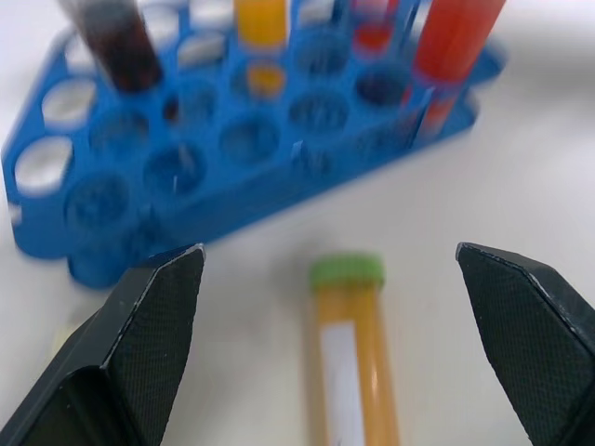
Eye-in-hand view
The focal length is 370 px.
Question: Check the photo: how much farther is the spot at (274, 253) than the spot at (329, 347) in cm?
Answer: Approx. 3.7 cm.

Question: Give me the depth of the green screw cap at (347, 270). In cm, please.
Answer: Approx. 15.2 cm.

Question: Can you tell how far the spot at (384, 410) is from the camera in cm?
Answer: Approx. 13.6 cm.

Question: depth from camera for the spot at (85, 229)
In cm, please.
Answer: Approx. 15.0 cm.

